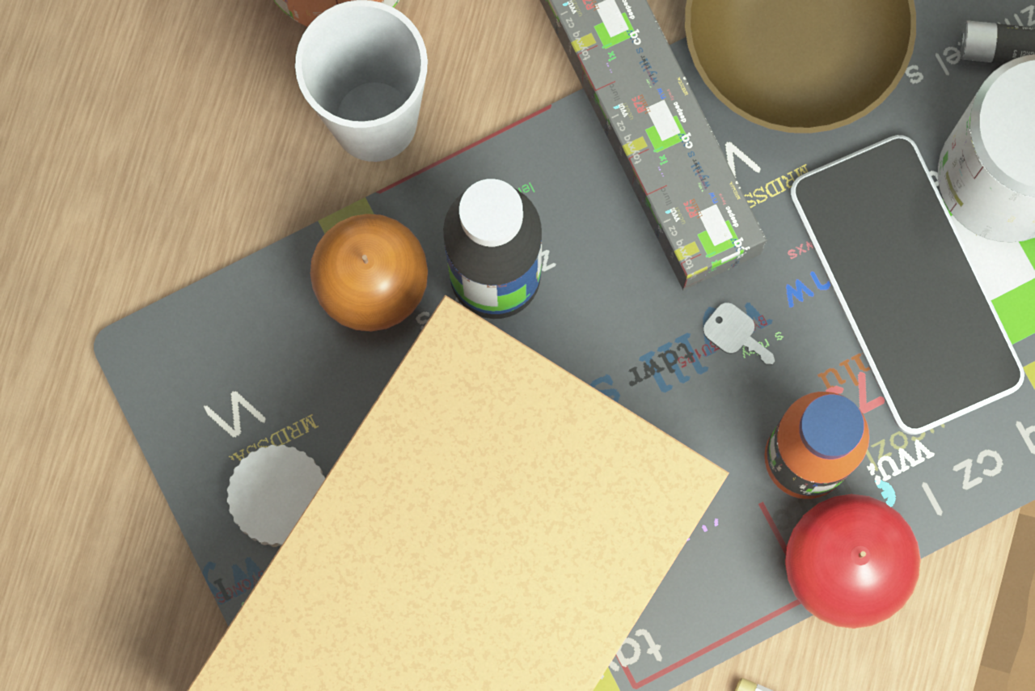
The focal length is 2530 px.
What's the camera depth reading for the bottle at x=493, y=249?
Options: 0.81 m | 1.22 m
1.22 m
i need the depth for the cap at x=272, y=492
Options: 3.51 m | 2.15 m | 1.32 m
1.32 m
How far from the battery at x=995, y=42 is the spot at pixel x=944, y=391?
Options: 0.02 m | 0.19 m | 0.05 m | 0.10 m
0.19 m
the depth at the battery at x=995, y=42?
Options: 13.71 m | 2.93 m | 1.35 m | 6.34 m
1.35 m
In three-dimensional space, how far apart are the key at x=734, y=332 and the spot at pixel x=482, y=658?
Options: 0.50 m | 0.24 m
0.24 m
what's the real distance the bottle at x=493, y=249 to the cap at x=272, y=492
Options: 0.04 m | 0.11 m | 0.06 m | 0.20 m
0.20 m
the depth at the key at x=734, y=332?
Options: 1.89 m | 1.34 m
1.34 m
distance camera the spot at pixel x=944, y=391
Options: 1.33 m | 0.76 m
1.33 m
